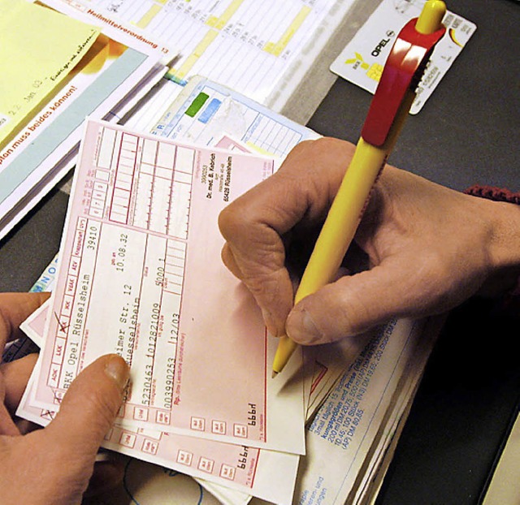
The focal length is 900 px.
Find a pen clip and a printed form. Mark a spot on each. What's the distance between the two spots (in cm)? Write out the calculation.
Pen clip: at (398, 79), depth ≈ 31.0 cm
Printed form: at (164, 295), depth ≈ 40.3 cm
Difference across the image ≈ 11.9 cm
Depth difference = 40.3 − 31.0 = 9.3 cm
Distance = √(difference across the image² + depth difference²) = √(11.9² + 9.3²) = 15.1 cm
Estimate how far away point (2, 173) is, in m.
0.457
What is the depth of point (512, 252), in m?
0.404
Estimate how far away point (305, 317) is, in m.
0.361
